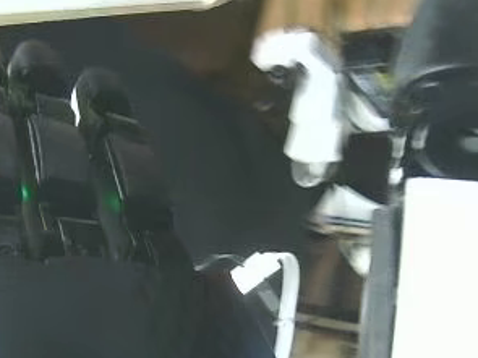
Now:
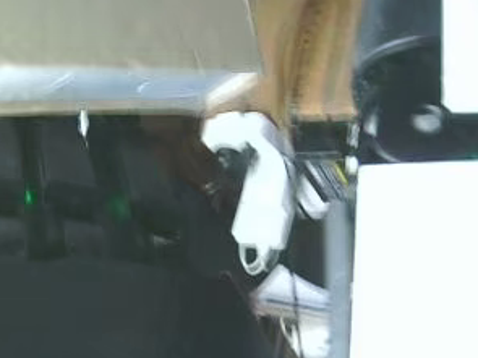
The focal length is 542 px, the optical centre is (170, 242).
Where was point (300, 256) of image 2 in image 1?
[354, 171]
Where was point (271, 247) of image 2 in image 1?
[325, 161]
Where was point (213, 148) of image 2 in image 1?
[262, 67]
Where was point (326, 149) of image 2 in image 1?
[372, 61]
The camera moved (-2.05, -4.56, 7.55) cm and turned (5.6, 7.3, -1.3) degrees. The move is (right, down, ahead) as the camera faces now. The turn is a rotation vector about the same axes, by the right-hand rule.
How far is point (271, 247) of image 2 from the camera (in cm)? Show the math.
Same point in image 1: (325, 161)
Lens distortion: small
With the camera's turn undone = (325, 161) rotated by (-5.6, -7.3, 1.3) degrees = (253, 219)
Disparity in y = 219 - 247 = -28 px
Pixels from centre = 219 - 242 = -23 px
Depth = (focal length * move down - pixels from centre * move ahead) / disparity = (542 * (-4.56) - (-23) * 7.55) / (-28) = (-2471.52 - (-173.65)) / (-28) = -2297.87 / (-28) = 82.1 cm
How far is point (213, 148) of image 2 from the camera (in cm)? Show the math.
Same point in image 1: (262, 67)
Lens distortion: small
With the camera's turn undone = (262, 67) rotated by (-5.6, -7.3, 1.3) degrees = (194, 127)
Disparity in y = 127 - 148 = -21 px
Pixels from centre = 127 - 242 = -115 px
Depth = (focal length * move down - pixels from centre * move ahead) / disparity = (542 * (-4.56) - (-115) * 7.55) / (-21) = (-2471.52 - (-868.25)) / (-21) = -1603.27 / (-21) = 76.3 cm
